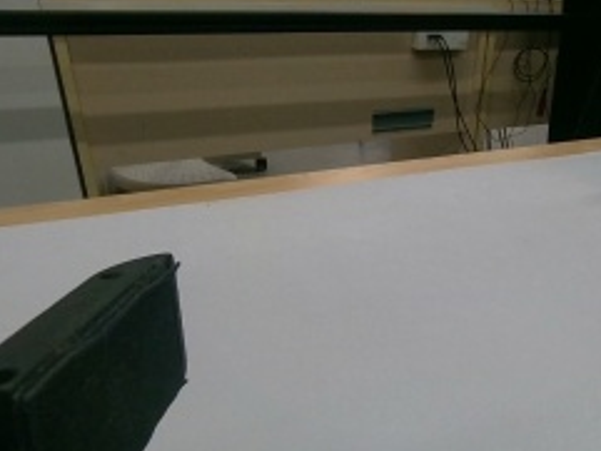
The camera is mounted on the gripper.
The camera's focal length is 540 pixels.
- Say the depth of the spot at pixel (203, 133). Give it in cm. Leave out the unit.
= 150
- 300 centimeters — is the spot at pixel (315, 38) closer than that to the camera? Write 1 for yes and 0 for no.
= 1
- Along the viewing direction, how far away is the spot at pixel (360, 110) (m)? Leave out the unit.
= 1.60
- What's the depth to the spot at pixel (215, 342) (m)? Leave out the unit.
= 0.29
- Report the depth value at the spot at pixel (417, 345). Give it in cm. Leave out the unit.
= 28
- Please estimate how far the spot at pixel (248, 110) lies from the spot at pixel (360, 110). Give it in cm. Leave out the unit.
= 33
